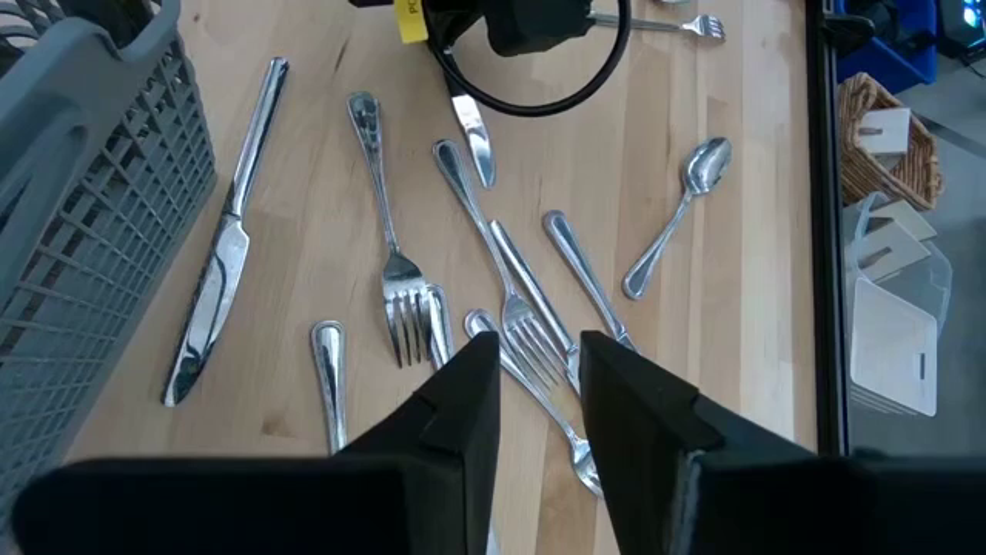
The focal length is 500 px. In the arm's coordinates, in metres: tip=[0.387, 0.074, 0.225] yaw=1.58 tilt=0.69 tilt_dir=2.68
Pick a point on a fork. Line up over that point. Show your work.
Fork: pixel (530, 343)
Going straight down, the gripper lands at: (379, 385)
Offset right in the picture ≈ 0.106 m
Offset up in the picture ≈ 0.032 m
Picture right, in the arm's axes = (cos(yaw), sin(yaw)) = (cos(1.58), sin(1.58)) = (-0.009, 1.000)
Picture up, in the arm's axes = (-sin(yaw), cos(yaw)) = (-1.000, -0.009)
Move = offset right · picture right + offset up · picture up = 0.106 · (-0.009, 1.000) + 0.032 · (-1.000, -0.009) = (-0.033, 0.106) m
Goal = tip + move = (0.387, 0.074) + (-0.033, 0.106) = (0.354, 0.180) m
Length of the move = √((-0.033)² + 0.106²) = 0.111 m
Lined up to begin with (within 0.02 m)? 0.111 ≥ 0.02, so no
